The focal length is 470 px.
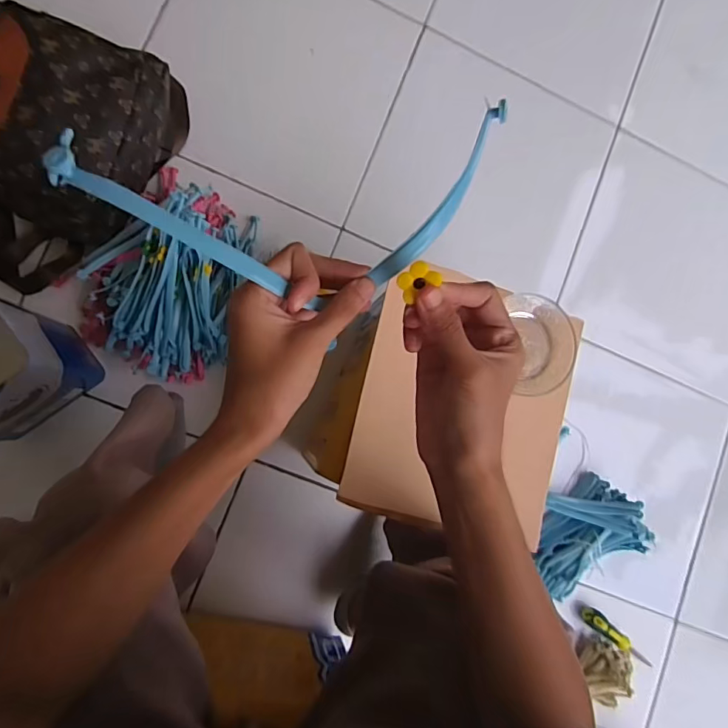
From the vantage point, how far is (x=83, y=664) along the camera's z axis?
25.1 centimetres

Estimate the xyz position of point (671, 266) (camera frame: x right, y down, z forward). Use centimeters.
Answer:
(69.5, -21.9, 114.0)

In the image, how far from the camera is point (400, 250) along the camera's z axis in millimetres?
271

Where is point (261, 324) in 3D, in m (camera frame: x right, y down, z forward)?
(-0.057, -0.021, 0.254)

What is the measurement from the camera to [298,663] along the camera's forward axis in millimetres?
579

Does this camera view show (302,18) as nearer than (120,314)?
No

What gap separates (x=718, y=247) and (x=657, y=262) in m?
0.13

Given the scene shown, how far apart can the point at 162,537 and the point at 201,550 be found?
0.15 metres

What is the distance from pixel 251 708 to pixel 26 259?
661 millimetres

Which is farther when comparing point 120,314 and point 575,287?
point 575,287

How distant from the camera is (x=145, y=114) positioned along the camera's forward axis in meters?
0.62

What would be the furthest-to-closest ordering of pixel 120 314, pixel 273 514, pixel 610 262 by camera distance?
1. pixel 610 262
2. pixel 273 514
3. pixel 120 314

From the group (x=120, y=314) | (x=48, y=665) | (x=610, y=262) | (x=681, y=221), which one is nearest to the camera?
(x=48, y=665)

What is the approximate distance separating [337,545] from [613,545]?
435 mm

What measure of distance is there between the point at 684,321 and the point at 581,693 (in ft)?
3.39

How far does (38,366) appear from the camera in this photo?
47.3cm

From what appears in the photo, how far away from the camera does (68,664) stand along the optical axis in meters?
0.24

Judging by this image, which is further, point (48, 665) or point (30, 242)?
point (30, 242)

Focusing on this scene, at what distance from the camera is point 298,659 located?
0.59 metres

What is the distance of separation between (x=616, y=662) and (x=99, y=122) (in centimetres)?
107.2

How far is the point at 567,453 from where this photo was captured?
82.8 centimetres

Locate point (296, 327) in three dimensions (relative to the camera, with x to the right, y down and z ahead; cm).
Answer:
(-3.8, -1.9, 25.9)

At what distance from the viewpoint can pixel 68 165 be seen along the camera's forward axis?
8.61 inches
